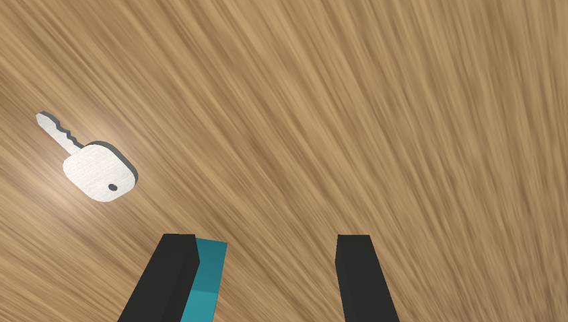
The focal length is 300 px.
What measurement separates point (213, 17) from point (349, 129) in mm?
69

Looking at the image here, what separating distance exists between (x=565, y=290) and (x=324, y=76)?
0.682 ft

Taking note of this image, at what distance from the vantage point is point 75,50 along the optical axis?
11.2 cm

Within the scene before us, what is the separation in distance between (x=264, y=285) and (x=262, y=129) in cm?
9.9

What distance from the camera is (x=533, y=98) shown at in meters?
0.13

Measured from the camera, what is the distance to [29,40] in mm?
110

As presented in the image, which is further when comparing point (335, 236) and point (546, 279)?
point (546, 279)

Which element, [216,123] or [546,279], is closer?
[216,123]

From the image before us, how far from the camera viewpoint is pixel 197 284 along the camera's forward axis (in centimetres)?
13.5

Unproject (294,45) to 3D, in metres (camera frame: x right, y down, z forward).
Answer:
(0.004, -0.043, 0.114)

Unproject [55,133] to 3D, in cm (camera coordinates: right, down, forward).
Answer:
(-9.4, -1.1, 12.4)

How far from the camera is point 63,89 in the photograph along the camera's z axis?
0.12 metres

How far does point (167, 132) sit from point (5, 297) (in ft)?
0.50

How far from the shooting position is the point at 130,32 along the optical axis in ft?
0.36

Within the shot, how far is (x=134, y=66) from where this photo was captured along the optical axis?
0.12 metres

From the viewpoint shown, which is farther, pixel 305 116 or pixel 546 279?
pixel 546 279

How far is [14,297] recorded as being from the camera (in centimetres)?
17.7
